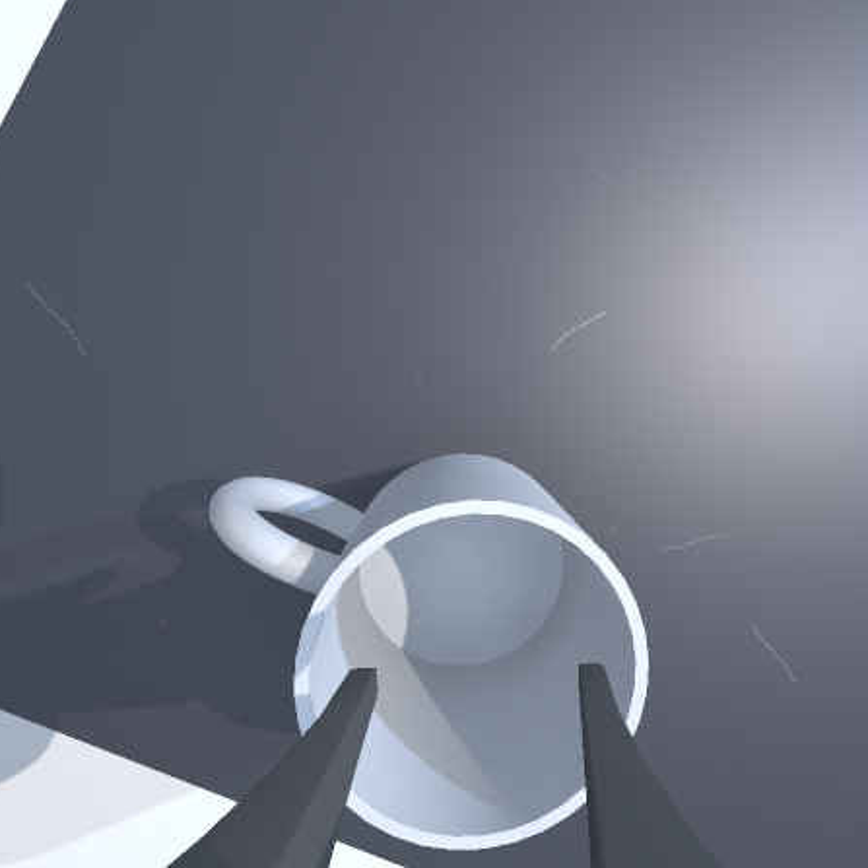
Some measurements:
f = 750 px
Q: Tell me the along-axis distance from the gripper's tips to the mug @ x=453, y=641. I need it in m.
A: 0.146 m
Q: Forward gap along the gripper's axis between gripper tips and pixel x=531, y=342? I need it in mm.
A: 177 mm
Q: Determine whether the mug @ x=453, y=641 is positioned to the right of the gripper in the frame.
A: no
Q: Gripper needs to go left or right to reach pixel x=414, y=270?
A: left
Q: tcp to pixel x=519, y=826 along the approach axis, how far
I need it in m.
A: 0.049 m
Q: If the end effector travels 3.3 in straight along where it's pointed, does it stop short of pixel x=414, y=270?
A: yes
